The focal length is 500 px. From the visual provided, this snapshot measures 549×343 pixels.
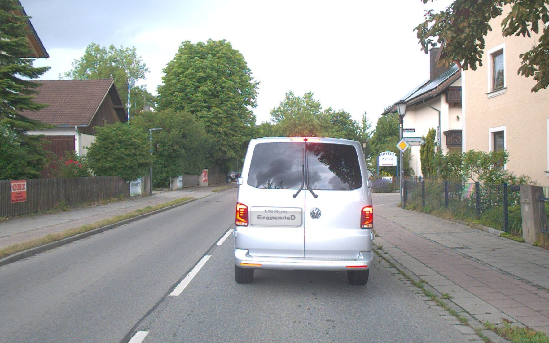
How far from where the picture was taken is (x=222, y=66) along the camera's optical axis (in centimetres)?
5027

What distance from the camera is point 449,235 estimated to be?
11.8 meters

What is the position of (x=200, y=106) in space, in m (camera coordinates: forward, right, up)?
(49.06, -7.25, 6.03)

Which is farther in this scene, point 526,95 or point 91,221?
point 526,95

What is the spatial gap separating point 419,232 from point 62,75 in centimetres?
4557

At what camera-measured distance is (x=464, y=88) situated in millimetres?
20902

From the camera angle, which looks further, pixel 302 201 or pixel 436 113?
pixel 436 113

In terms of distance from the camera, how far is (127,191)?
2520cm

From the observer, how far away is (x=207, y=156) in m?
48.4

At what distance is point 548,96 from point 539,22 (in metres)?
11.4

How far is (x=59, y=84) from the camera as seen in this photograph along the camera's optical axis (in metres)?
44.0

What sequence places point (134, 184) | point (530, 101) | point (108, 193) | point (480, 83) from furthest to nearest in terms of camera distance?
point (134, 184) > point (108, 193) > point (480, 83) > point (530, 101)

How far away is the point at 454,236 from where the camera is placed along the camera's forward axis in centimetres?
1146

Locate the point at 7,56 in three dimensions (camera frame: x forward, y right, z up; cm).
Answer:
(1725, -911, 375)

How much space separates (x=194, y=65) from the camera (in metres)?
49.4

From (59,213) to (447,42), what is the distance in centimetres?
1446

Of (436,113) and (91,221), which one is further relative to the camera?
(436,113)

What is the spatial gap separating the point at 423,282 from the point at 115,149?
2018 centimetres

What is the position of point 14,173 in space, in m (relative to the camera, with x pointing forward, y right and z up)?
(15.08, -7.76, -0.05)

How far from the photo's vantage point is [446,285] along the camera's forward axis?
22.6 feet

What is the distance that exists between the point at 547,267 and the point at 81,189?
54.5 feet

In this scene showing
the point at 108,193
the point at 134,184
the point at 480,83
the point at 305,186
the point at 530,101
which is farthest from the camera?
the point at 134,184

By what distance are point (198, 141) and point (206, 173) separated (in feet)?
26.6
